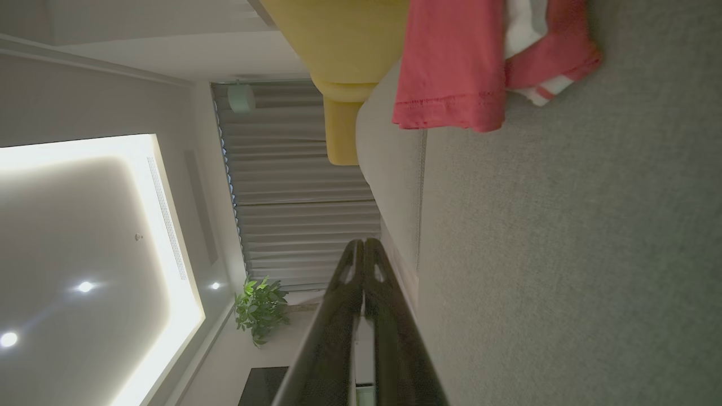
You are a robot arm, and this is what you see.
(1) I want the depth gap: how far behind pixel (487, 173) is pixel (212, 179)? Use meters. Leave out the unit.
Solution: 3.43
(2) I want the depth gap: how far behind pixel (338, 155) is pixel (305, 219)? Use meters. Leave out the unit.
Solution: 1.15
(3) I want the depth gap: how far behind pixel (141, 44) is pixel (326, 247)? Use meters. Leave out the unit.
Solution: 2.57
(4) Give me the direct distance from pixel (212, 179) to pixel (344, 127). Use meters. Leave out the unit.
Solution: 2.04
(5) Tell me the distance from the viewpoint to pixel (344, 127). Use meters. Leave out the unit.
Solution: 2.75
